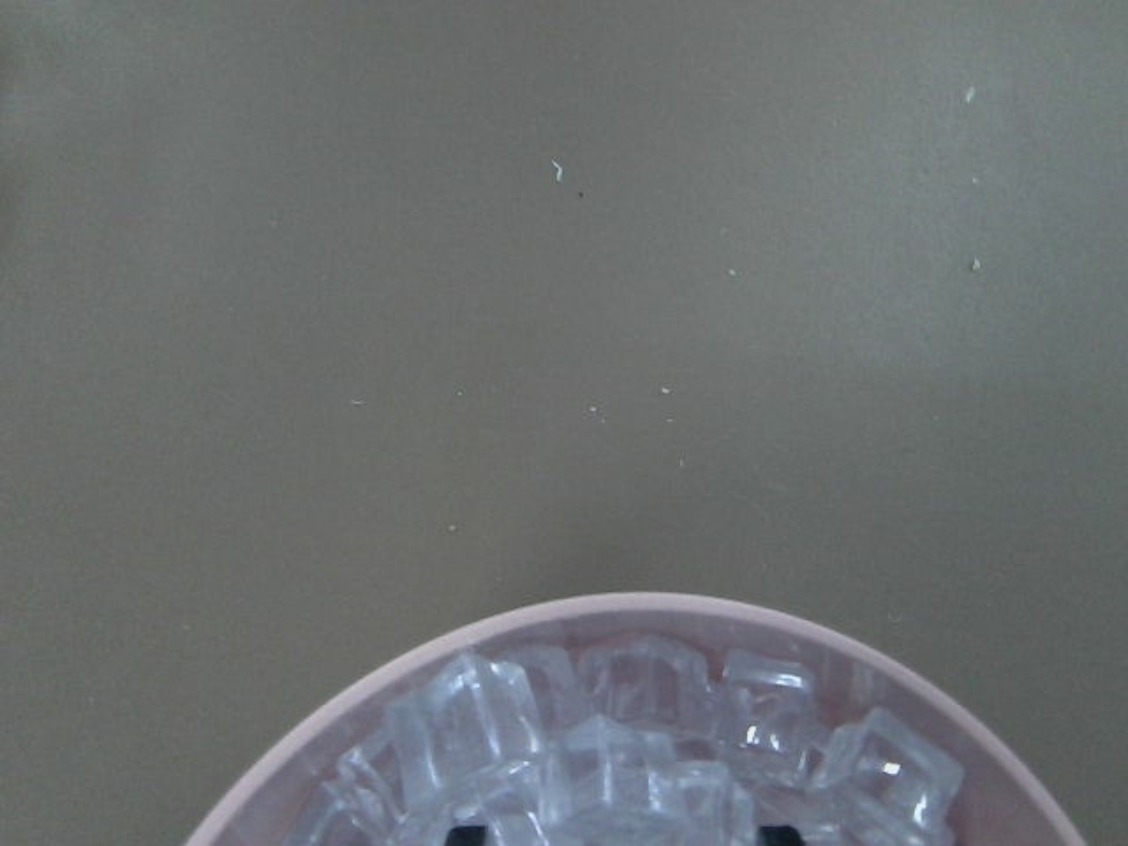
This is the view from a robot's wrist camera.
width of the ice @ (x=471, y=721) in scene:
0.03 metres
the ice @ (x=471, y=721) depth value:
0.16 metres
